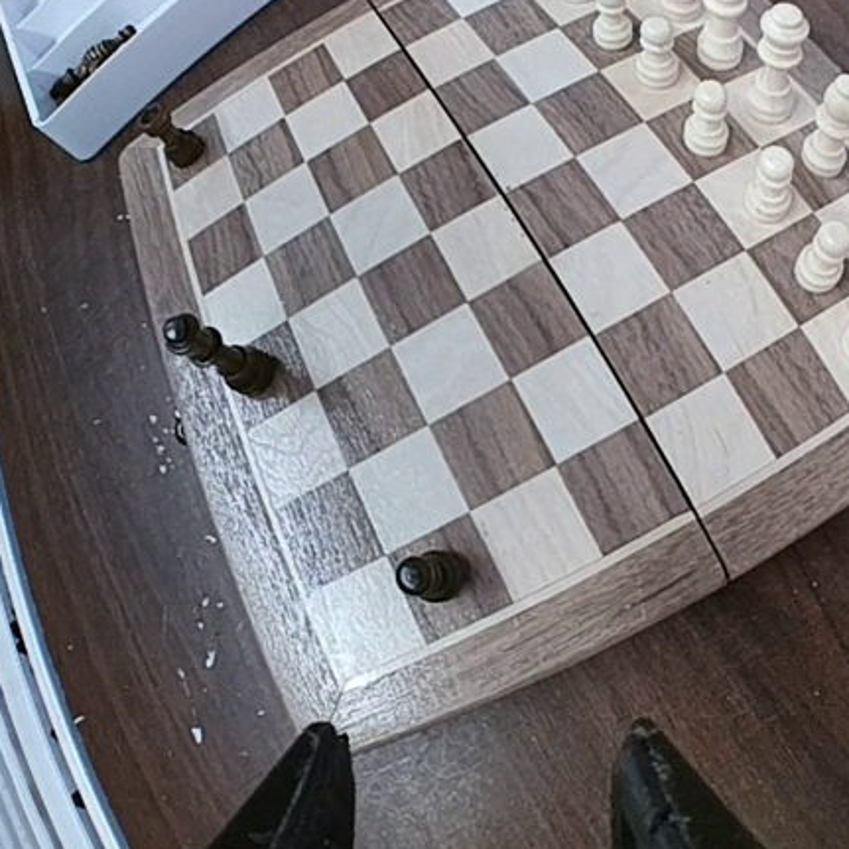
[INFO] jaw tip to the square checkered board located at (444,410) distance: 0.128 m.
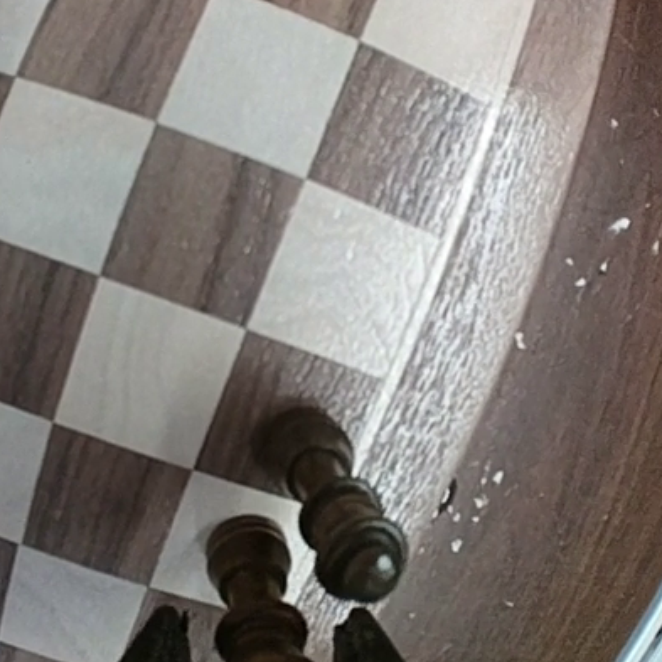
[INFO] jaw tip to the square checkered board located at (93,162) distance: 0.091 m.
